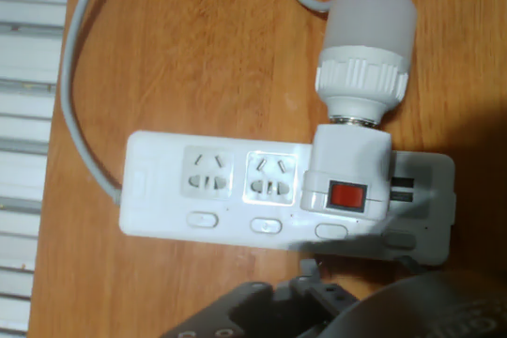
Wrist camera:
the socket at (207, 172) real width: 3.4 centimeters
